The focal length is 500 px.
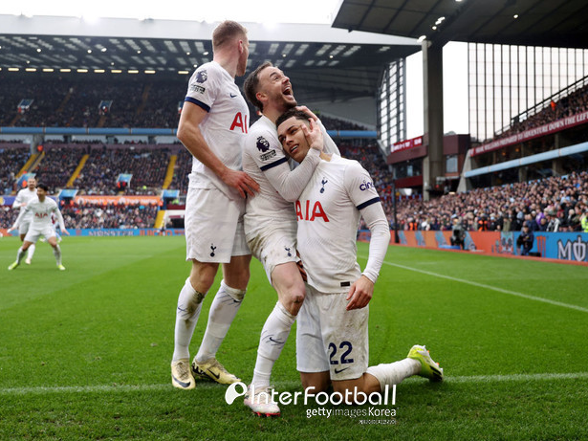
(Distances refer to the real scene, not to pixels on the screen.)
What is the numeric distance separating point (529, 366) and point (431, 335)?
1.27m

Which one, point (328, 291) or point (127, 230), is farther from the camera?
point (127, 230)

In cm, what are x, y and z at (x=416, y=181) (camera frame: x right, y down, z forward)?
(1078, -345, 4398)

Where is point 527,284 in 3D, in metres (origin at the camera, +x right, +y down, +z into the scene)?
(4.17, 1.14, 8.91)

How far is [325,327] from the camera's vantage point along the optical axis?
114 inches

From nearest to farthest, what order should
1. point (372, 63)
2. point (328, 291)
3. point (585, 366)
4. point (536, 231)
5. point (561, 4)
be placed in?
point (328, 291) < point (585, 366) < point (536, 231) < point (561, 4) < point (372, 63)

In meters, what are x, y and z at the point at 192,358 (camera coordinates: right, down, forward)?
(-0.85, 1.15, 4.20)

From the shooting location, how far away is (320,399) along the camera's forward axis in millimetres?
3005

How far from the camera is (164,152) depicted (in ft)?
188

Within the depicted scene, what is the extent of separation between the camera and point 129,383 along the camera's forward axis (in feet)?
11.0

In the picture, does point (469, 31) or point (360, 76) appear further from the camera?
point (360, 76)

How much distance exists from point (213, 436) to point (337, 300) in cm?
97

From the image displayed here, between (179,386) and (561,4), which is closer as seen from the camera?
(179,386)

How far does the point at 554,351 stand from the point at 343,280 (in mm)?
2321

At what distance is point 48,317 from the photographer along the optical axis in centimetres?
598

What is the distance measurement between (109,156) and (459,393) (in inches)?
2322

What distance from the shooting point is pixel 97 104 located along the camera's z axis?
60.3m

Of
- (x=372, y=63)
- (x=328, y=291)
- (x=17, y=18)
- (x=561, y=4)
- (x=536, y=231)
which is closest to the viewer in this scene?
(x=328, y=291)

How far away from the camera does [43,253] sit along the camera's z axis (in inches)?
718

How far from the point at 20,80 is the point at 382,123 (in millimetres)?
42748

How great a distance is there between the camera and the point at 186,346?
3.48 metres

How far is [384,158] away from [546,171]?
74.2 feet

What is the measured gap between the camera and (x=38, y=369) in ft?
12.0
